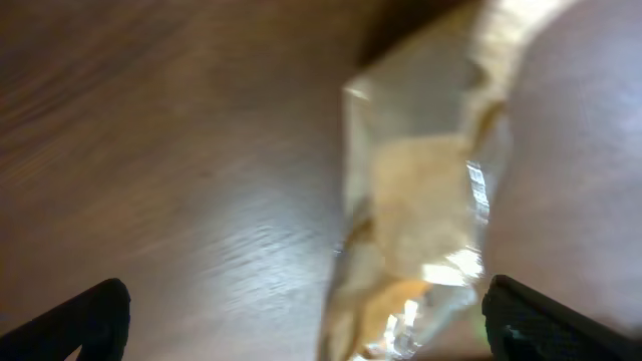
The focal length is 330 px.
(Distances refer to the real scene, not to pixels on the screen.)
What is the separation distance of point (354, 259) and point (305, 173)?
62 mm

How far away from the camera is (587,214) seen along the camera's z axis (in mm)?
187

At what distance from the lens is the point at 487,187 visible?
187 millimetres

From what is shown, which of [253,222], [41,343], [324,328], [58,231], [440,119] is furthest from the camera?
[58,231]

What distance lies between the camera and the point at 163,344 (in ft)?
0.988

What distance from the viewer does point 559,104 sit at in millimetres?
160

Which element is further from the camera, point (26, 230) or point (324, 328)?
point (26, 230)

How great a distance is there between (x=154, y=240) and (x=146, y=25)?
14.6cm

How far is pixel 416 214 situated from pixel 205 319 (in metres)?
0.244

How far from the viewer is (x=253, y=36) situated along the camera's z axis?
161 millimetres

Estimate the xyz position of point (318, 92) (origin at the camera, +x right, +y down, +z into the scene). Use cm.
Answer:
(-0.2, -4.6, 17.1)

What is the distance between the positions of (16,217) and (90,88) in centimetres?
13.8

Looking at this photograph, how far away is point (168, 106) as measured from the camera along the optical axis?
0.185 metres

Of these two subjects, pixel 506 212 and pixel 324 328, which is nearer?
pixel 324 328

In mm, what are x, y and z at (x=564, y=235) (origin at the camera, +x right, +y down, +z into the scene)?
(147, 33, 196)

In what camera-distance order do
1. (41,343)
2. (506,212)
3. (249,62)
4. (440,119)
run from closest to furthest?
(41,343) → (440,119) → (249,62) → (506,212)

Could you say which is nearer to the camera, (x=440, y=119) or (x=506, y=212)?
(x=440, y=119)

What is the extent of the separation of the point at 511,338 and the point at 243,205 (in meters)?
0.165

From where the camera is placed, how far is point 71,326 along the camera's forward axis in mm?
72

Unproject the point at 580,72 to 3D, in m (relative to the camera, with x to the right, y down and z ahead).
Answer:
(0.122, -0.051, 0.152)

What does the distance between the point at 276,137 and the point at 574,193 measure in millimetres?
172

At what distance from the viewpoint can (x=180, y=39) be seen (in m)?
0.166

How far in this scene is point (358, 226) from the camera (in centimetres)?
17.3
